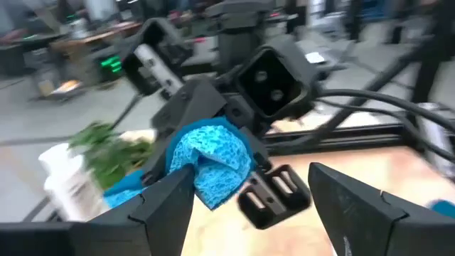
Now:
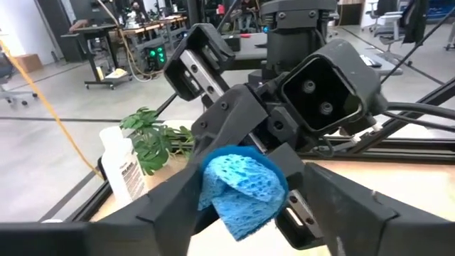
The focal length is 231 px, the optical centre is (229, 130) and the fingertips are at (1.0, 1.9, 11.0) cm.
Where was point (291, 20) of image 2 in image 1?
[234, 20]
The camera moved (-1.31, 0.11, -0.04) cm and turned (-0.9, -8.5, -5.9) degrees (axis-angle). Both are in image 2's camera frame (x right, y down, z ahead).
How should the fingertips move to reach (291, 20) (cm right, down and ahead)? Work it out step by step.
Match in image 1: (234, 20)
Lens distortion: small, but there's too little parallax to triangulate reliably
Estimated depth ≈ 19.8 cm
Right of the camera = (x − centre x) × depth ÷ focal length = (291 − 229) × 19.8 ÷ 231 = 5.3 cm
Down from the camera = (y − centre y) × depth ÷ focal length = (20 − 130) × 19.8 ÷ 231 = -9.4 cm
Offset = (right, down, depth) − fingertips = (5.3, -9.4, 19.8) − (1.0, 1.9, 11.0) = (4.3, -11.3, 8.8) cm
Would the fingertips close on that exact spot? no
